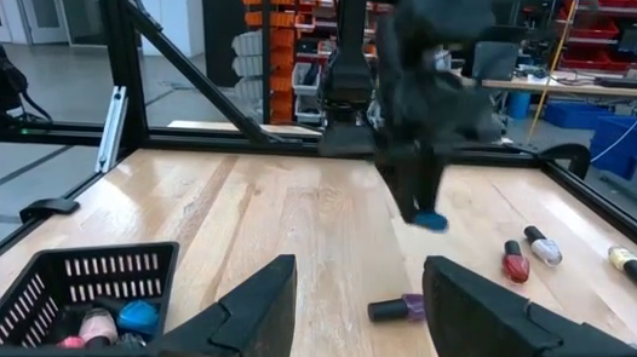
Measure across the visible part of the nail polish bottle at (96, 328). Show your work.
True span: about 2.5 cm
Endpoints: (80, 328), (115, 328)
Span in the image = 115 - 80 = 35 px
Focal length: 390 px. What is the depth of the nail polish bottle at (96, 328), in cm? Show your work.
Distance from the camera = focal length * true span / span in the image = 390 * 2.5 / 35 = 27.9 cm
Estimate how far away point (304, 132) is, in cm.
77.4
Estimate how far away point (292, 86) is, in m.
2.594
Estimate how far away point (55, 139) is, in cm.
71.1
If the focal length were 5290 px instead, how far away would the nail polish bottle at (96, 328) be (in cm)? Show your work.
Distance from the camera = focal length * true span / span in the image = 5290 * 2.5 / 35 = 377.9 cm
